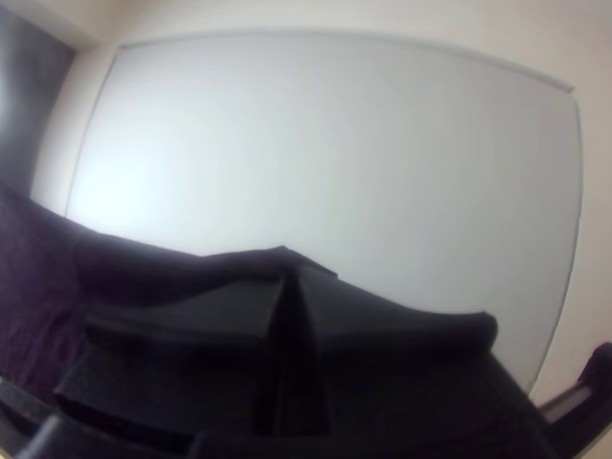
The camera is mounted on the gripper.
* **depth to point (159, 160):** 867 millimetres
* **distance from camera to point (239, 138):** 793 millimetres
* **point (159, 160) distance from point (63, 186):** 696 millimetres
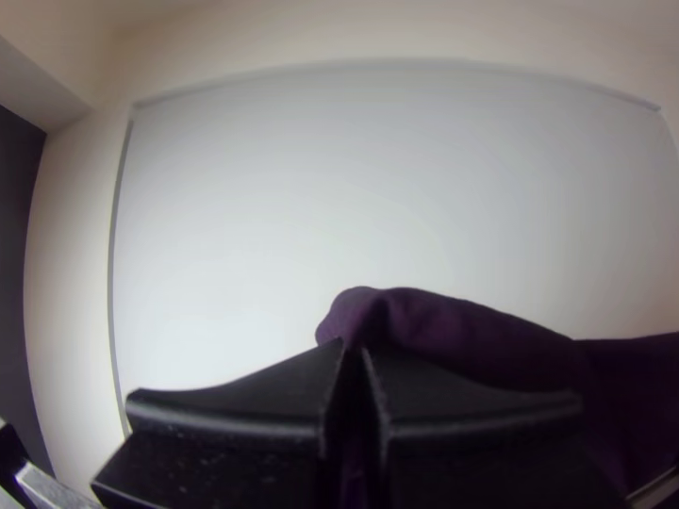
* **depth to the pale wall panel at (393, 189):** 712 millimetres
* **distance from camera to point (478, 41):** 756 millimetres
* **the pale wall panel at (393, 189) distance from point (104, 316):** 848 millimetres
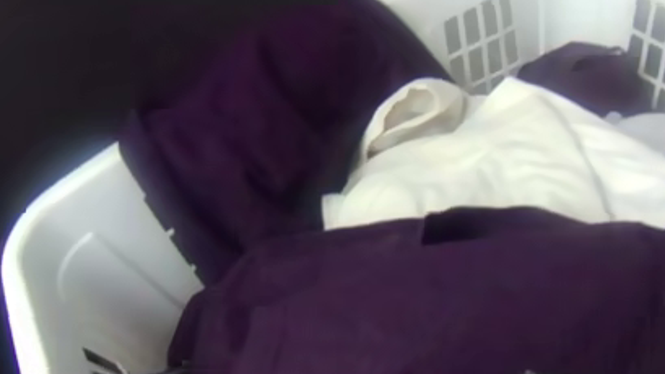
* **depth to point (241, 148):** 373 millimetres
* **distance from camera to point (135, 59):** 863 millimetres
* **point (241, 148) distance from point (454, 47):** 212 millimetres
